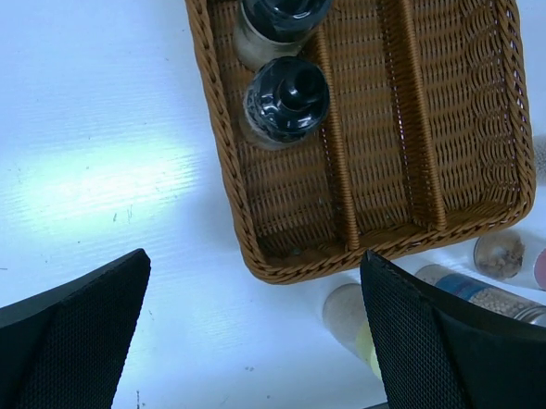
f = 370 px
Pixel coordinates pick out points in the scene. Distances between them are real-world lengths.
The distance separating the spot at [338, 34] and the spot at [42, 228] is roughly 346 mm.
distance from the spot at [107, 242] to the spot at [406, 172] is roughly 312 mm
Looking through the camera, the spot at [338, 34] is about 367 mm away.
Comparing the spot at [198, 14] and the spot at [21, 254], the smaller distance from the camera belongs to the spot at [198, 14].
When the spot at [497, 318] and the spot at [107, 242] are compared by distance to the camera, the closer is the spot at [497, 318].
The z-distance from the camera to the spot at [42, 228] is 341 mm.
